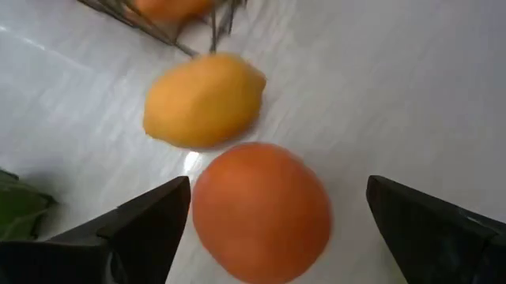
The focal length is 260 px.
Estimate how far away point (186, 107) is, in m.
0.141
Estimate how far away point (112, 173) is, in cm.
18.2
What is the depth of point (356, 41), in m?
0.201
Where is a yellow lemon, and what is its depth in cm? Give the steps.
Position in the image: (204, 98)
Edge pixels: (150, 89), (259, 111)
Span in pixels = √((259 − 150)² + (111 − 89)²) = 111 px
Physical span ≈ 6.6 cm
Distance = focal length × physical span ÷ span in pixels = 260 × 6.6 ÷ 111 = 15.5 cm
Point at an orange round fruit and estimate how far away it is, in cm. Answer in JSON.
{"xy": [261, 208], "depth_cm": 12.0}
